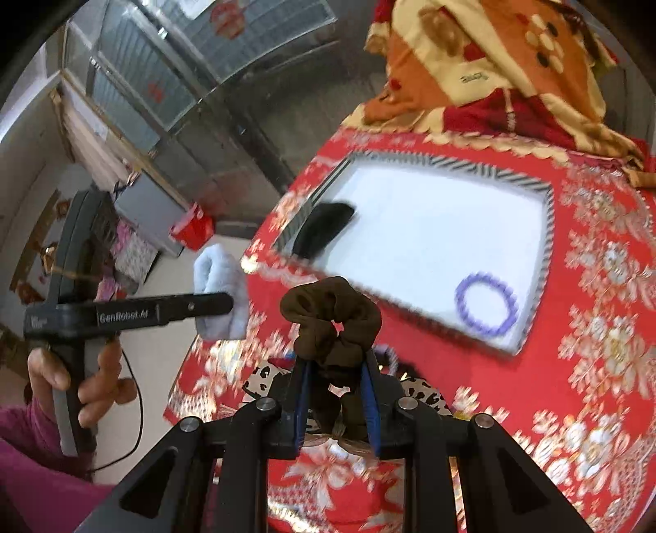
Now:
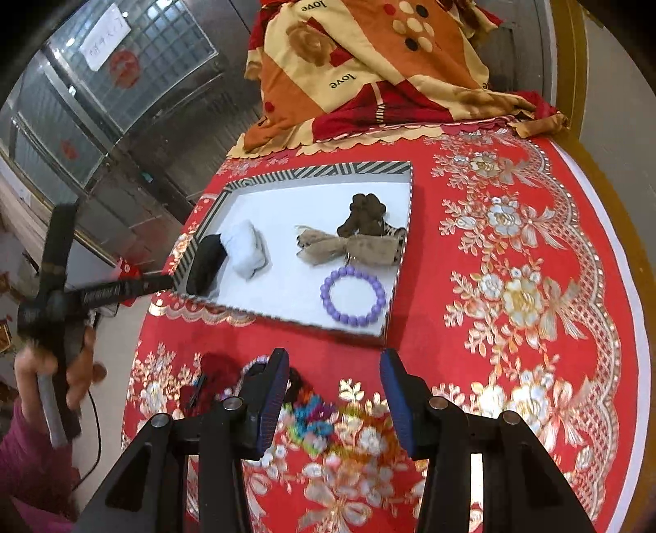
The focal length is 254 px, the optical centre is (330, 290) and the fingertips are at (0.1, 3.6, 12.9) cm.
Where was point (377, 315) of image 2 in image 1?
[507, 330]
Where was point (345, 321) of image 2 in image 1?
[478, 328]
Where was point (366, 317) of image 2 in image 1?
[498, 329]
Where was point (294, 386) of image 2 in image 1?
[410, 380]
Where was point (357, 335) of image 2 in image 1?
[485, 344]
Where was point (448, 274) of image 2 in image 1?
[567, 307]
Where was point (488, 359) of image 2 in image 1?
[582, 397]
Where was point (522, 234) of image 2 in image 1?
[626, 286]
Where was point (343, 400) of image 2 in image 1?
[457, 408]
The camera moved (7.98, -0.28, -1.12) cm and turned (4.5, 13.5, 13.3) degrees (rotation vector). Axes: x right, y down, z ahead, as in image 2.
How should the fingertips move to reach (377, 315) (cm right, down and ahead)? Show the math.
In image 1: (507, 330)
Lens distortion: too large to triangulate
Estimated depth: about 24.0 cm
Right of the camera: about 4.6 cm
Down from the camera: about 2.4 cm
Offset = (right, down, depth) - fingertips = (4.6, 2.4, 24.0) - (0.1, 3.6, 12.9) = (4.5, -1.2, 11.1) cm
Between the fingers? no
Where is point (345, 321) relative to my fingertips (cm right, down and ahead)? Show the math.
In image 1: (478, 328)
Lens distortion: too large to triangulate
Estimated depth: about 24.6 cm
Right of the camera = (x - centre x) * depth / focal length = (345 - 330) * 24.6 / 254 = 1.5 cm
Down from the camera = (y - centre y) * depth / focal length = (321 - 290) * 24.6 / 254 = 3.0 cm
Offset = (right, down, depth) - fingertips = (1.5, 3.0, 24.6) - (0.1, 3.6, 12.9) = (1.4, -0.6, 11.7) cm
Between the fingers? no
